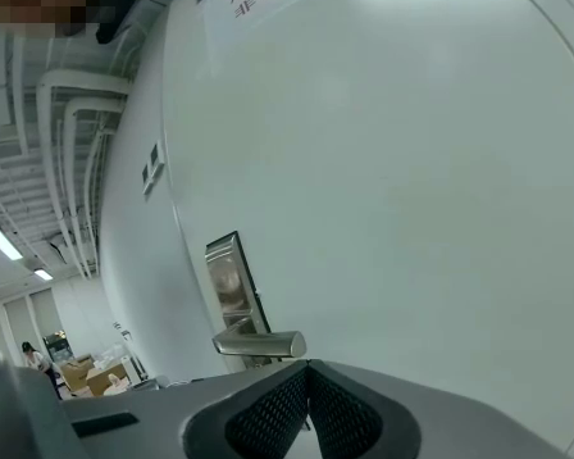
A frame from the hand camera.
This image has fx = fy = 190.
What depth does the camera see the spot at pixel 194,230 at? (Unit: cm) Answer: 30.5 cm
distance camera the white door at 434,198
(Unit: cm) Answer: 13.3 cm
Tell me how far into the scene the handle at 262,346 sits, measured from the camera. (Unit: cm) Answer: 16.1 cm
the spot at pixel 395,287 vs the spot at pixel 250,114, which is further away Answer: the spot at pixel 250,114
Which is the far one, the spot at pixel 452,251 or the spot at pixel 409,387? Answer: the spot at pixel 452,251
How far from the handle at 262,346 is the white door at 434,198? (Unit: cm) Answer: 20.2 cm
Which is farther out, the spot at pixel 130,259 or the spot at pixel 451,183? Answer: the spot at pixel 130,259
